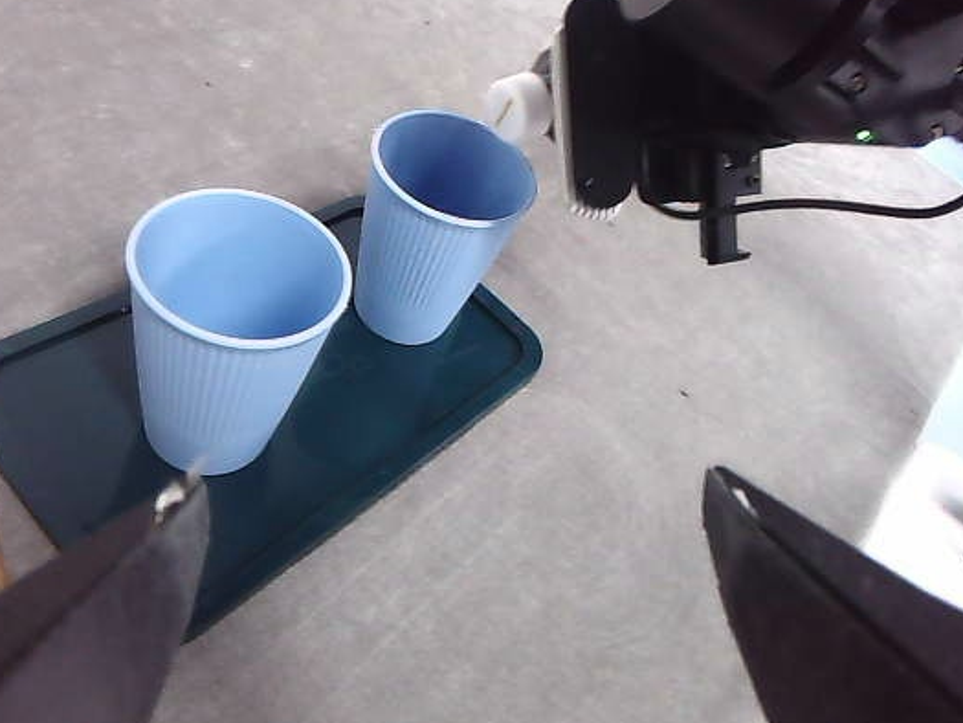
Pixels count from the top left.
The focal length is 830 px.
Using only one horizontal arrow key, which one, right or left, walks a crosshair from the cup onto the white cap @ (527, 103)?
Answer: right
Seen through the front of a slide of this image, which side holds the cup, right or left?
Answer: left
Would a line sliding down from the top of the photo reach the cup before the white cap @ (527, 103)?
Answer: no
